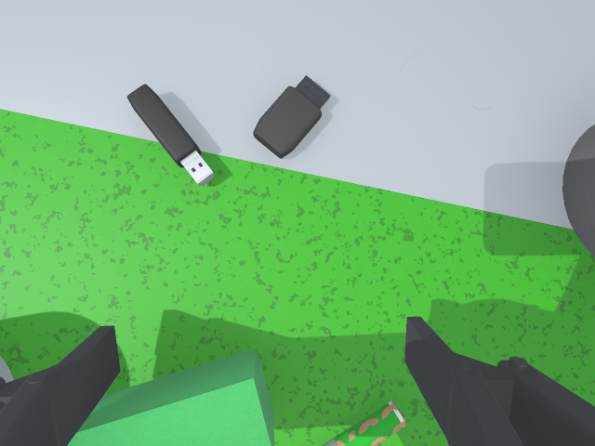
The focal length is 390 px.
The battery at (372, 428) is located 2.3 inches from the end effector's fingertips.
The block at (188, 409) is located 1.3 inches from the end effector's fingertips.
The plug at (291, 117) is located 3.7 inches from the end effector's fingertips.
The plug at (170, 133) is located 3.6 inches from the end effector's fingertips.
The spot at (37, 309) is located 3.8 inches from the end effector's fingertips.
